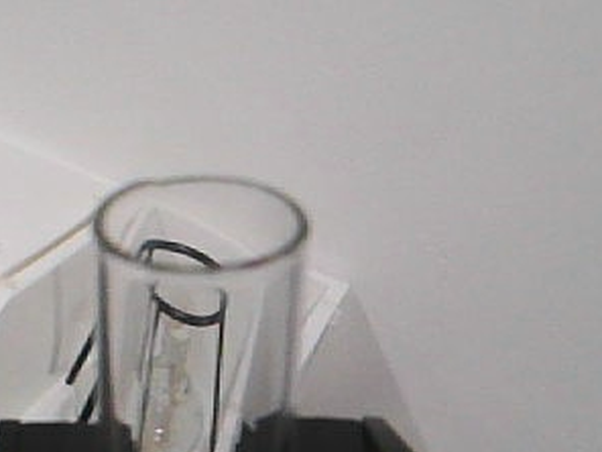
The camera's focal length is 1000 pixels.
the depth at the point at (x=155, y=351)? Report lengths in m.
0.119 meters

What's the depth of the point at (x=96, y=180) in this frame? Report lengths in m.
0.668 meters

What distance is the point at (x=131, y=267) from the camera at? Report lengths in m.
0.111 meters

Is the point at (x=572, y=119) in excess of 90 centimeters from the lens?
no

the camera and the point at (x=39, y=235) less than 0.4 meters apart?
no

